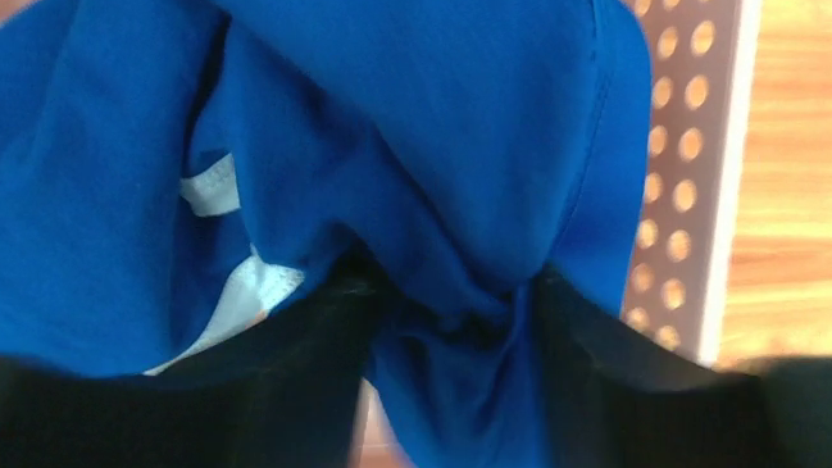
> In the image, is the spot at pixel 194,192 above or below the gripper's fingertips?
above
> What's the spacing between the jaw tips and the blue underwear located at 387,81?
6.1 cm
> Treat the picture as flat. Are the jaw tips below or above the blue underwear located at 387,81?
below
